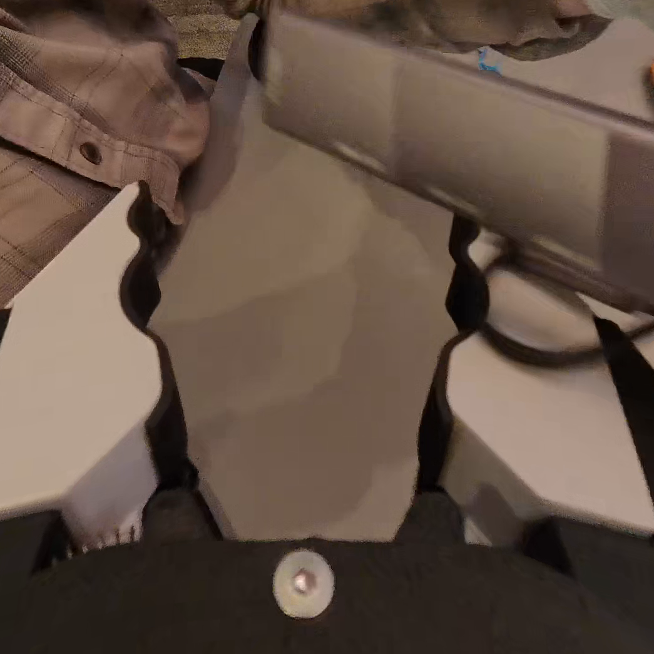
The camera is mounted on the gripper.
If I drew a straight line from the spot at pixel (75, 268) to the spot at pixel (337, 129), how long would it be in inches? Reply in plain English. Approximately 2 inches.
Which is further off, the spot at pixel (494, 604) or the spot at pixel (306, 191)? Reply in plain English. It's the spot at pixel (306, 191).
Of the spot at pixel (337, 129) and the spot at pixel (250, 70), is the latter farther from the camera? Yep.
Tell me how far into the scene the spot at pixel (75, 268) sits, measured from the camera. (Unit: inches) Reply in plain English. That's 4 inches.
